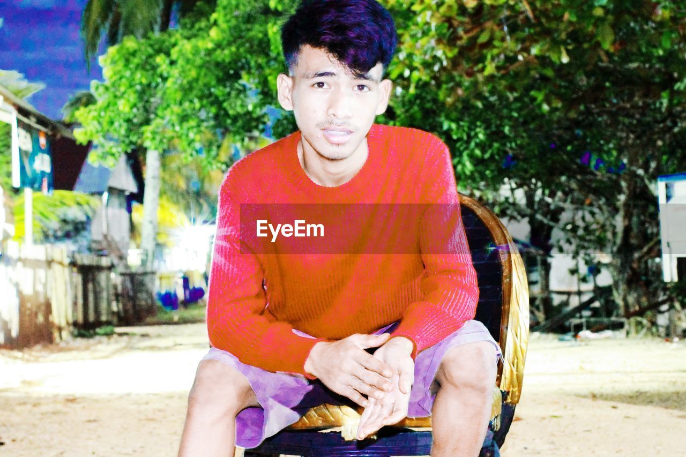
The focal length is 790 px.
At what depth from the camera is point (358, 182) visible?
6.79 ft

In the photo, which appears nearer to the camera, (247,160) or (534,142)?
(247,160)

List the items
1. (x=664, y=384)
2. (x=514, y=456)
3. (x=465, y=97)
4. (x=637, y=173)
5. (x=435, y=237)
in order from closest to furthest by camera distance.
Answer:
(x=435, y=237), (x=514, y=456), (x=664, y=384), (x=465, y=97), (x=637, y=173)

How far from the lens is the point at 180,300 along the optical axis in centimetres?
1906

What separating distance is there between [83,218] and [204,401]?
940 inches

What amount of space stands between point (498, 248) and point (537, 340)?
7966mm

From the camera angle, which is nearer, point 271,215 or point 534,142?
point 271,215

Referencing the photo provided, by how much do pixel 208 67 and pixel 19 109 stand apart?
3.11 m

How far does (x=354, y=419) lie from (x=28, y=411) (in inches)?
164

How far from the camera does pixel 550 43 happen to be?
16.5 ft

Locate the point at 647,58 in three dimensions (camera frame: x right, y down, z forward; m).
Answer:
(3.31, -1.86, 8.62)

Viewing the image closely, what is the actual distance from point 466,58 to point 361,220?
4.35 m

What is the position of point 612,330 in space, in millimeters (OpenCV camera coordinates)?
(3536, 1342, 10375)

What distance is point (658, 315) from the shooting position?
10.1 metres

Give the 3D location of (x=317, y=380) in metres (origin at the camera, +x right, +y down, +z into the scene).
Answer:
(-0.06, 0.37, 1.91)

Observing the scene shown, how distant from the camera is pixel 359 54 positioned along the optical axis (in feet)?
6.70

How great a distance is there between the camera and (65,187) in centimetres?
2777

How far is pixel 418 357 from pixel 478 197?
883 centimetres

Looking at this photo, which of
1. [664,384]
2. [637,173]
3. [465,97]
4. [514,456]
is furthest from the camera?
[637,173]

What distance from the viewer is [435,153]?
2119 millimetres

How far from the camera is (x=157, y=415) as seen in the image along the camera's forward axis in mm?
5086

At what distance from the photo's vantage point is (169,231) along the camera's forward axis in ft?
101
